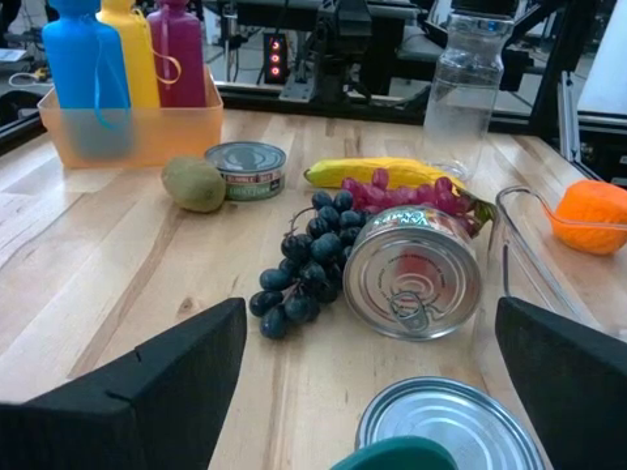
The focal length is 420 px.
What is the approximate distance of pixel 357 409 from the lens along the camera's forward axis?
0.235 m

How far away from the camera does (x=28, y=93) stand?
584 millimetres

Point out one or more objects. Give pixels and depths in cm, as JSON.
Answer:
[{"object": "tin", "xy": [413, 273], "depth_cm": 24.5}]

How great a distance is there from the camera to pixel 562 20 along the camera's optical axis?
0.635 metres

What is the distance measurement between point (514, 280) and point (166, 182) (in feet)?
1.041

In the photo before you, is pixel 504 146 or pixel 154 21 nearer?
pixel 154 21

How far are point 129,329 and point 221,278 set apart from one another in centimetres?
7.5

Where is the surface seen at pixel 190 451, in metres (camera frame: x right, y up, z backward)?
(-0.022, -0.039, -0.076)

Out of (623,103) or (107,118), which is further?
(623,103)

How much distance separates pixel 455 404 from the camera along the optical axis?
0.655 feet

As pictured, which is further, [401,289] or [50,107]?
[50,107]

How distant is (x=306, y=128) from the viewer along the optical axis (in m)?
0.649

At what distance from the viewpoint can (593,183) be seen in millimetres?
387

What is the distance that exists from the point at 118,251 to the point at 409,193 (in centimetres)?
24.8

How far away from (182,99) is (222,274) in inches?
10.33

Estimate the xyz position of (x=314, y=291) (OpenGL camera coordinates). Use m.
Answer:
(0.001, -0.038, -0.286)

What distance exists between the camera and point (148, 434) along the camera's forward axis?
62mm

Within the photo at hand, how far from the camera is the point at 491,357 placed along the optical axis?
27.3 centimetres
